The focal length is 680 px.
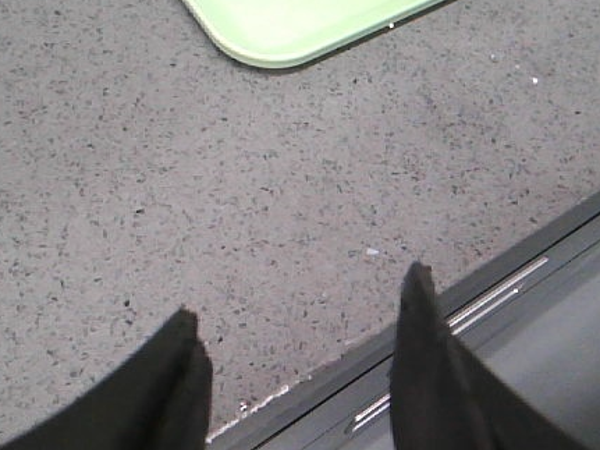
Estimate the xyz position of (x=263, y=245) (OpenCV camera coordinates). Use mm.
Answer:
(-16, 9, 293)

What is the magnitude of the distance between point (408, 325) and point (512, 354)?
1.06 meters

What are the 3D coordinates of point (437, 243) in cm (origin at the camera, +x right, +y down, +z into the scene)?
(6.1, 0.8, 30.3)

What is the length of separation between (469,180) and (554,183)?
1.65 inches

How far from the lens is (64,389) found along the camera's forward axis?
0.845 feet

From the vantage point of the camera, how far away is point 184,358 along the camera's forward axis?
10.4 cm

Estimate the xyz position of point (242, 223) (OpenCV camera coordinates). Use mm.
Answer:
(-25, -1, 297)

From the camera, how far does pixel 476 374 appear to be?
0.10 m

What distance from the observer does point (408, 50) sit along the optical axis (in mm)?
354

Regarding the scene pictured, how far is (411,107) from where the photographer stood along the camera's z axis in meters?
0.34

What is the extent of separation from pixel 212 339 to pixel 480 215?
13.4 centimetres

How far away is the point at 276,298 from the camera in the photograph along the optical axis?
0.28 metres

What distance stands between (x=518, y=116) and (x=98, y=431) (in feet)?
0.99

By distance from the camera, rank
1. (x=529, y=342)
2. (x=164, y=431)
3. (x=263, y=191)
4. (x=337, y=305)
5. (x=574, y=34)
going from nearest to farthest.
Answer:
(x=164, y=431) < (x=337, y=305) < (x=263, y=191) < (x=574, y=34) < (x=529, y=342)

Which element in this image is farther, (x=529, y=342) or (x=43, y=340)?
(x=529, y=342)

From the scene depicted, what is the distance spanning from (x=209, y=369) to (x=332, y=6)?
0.28 metres

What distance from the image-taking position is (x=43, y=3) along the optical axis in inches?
13.52

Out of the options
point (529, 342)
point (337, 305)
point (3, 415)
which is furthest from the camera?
point (529, 342)

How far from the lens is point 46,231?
286 mm

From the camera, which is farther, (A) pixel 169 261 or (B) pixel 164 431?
(A) pixel 169 261

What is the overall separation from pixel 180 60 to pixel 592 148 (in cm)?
20.8

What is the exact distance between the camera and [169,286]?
281 millimetres
